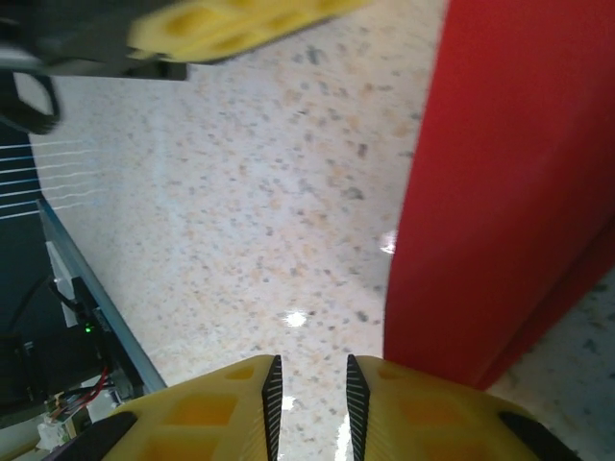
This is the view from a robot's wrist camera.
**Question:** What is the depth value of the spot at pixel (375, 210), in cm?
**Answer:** 9.8

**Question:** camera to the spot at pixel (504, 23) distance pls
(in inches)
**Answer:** 2.5

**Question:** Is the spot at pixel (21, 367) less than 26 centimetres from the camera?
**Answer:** no

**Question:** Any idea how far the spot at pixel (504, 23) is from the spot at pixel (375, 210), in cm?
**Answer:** 4.8

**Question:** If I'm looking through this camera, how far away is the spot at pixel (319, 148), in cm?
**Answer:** 10.7

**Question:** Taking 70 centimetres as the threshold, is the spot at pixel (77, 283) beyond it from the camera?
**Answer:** no

